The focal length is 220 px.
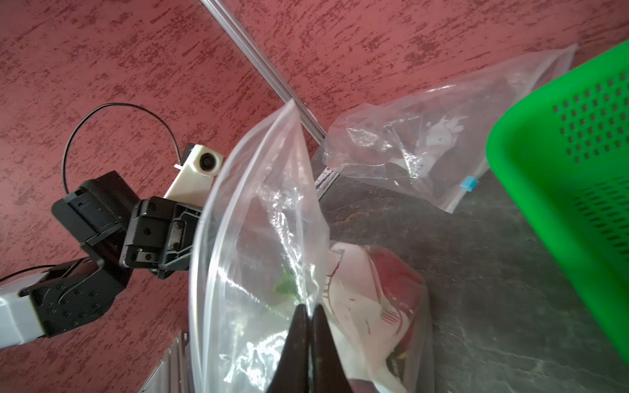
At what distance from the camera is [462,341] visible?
22.0 centimetres

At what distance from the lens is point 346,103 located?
0.640m

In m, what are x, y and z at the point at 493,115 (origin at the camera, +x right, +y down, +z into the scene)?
(0.214, -0.084, 0.256)

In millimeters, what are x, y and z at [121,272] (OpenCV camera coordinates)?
(-232, 91, 269)

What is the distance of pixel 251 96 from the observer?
695mm

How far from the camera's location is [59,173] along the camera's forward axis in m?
0.480

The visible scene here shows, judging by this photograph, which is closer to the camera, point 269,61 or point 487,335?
point 487,335

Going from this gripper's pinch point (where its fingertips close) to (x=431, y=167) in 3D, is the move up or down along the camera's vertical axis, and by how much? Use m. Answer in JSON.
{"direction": "up", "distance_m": 0.082}

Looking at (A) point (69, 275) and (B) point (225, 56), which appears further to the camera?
(B) point (225, 56)

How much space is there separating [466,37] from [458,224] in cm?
28.6

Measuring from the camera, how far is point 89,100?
1.631ft

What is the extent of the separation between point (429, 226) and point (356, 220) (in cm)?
13.7

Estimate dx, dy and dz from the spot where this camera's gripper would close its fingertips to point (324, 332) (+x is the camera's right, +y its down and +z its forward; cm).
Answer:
(0.4, -0.6, -2.0)

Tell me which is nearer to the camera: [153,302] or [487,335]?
[487,335]

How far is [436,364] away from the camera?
222 millimetres

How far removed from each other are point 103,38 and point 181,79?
0.535 ft

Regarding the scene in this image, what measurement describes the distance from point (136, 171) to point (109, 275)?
1.267ft

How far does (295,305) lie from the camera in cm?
10.1

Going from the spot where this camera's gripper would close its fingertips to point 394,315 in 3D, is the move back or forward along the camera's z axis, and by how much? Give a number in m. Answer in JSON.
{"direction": "forward", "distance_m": 0.108}

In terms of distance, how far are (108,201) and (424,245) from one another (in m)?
0.398

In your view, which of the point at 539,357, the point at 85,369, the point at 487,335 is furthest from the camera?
the point at 85,369

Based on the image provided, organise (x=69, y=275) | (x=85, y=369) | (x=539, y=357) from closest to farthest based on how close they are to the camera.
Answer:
(x=539, y=357) < (x=69, y=275) < (x=85, y=369)

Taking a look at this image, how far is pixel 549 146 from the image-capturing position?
223mm

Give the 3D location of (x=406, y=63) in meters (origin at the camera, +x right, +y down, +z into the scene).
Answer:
(0.193, -0.243, 0.445)

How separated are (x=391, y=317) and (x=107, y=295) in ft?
1.038

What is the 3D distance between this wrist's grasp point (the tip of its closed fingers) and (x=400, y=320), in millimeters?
147

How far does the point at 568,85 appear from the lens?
0.202m
